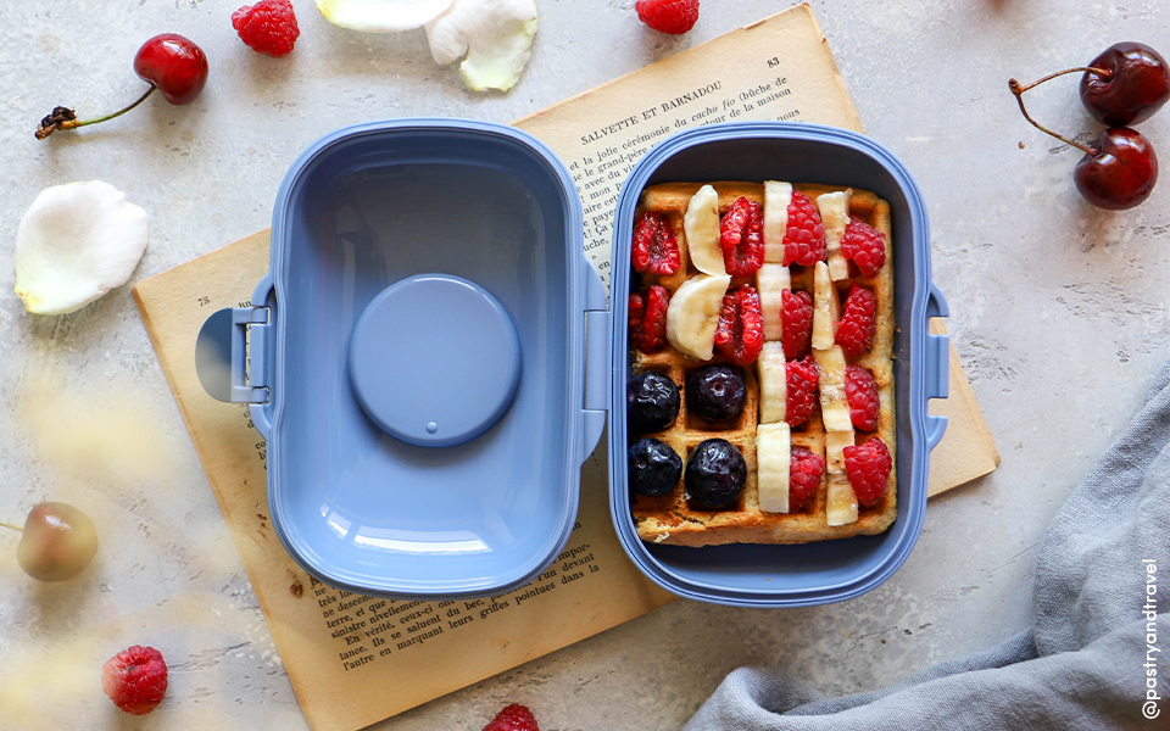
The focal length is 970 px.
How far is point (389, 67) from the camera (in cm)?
36.6
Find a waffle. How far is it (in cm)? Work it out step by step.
Location: (742, 430)
Edges: (750, 542), (794, 184)
Size in pixels = √((794 − 750)² + (542 − 184)²) = 361 px
Physical size ≈ 12.0 cm
Depth = focal length × physical size ÷ size in pixels = 970 × 12.0 ÷ 361 = 32.2 cm
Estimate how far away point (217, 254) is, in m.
0.361
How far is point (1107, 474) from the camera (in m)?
0.363
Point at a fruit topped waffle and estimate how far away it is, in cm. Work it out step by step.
Location: (762, 363)
Edges: (758, 542), (762, 184)
Size in pixels = √((762 − 758)² + (542 − 184)²) = 358 px
Physical size ≈ 11.8 cm
Depth = focal length × physical size ÷ size in pixels = 970 × 11.8 ÷ 358 = 32.0 cm
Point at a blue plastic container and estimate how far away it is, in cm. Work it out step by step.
Location: (507, 362)
Edges: (196, 356), (946, 362)
Size in pixels = √((946 − 196)² + (362 − 356)²) = 750 px
Physical size ≈ 26.4 cm
Depth = focal length × physical size ÷ size in pixels = 970 × 26.4 ÷ 750 = 34.1 cm
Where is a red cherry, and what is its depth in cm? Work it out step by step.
Location: (152, 68)
Edges: (35, 134), (204, 54)
Size in pixels = √((204 − 35)² + (134 − 54)²) = 187 px
Physical size ≈ 6.8 cm
Depth = focal length × physical size ÷ size in pixels = 970 × 6.8 ÷ 187 = 35.3 cm
